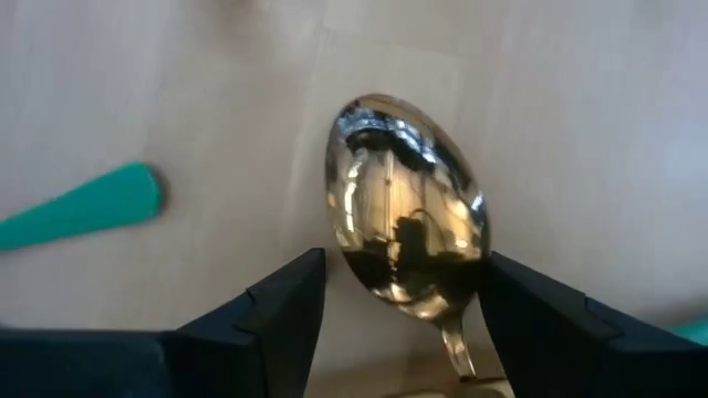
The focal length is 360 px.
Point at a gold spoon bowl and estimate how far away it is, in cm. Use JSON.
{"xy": [404, 234], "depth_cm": 9.4}
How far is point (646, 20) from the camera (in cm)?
11.1
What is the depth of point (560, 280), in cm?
11.4
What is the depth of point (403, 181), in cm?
9.3
